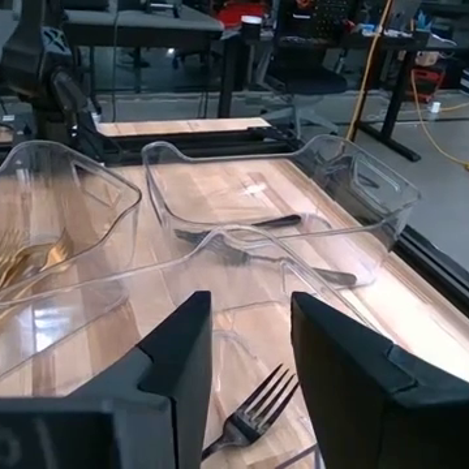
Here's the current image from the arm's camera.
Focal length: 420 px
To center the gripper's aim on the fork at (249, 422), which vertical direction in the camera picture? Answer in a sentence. To point straight at the fork at (249, 422), the robot's hand shifts in its camera picture down.
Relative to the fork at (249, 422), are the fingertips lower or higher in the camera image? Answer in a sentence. The fingertips are higher in the camera image.
